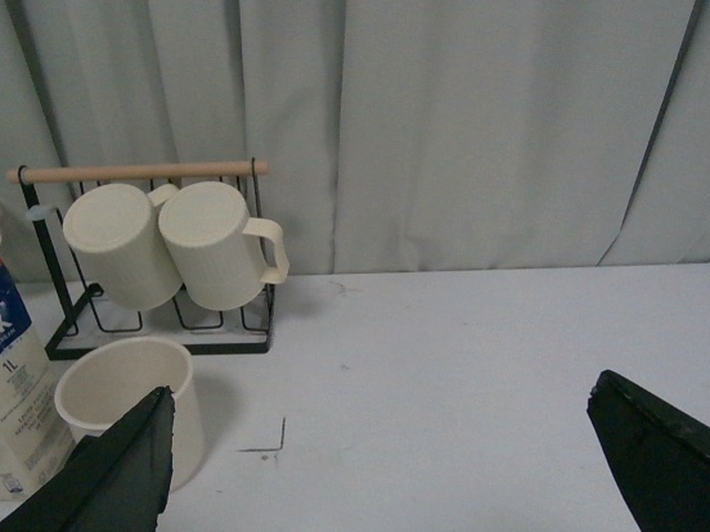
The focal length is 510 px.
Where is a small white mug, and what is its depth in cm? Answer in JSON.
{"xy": [111, 233], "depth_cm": 42.1}
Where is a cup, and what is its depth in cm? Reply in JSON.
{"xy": [209, 229], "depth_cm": 42.1}
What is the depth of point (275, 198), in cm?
57.2
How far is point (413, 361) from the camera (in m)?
0.506
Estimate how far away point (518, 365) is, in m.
0.499
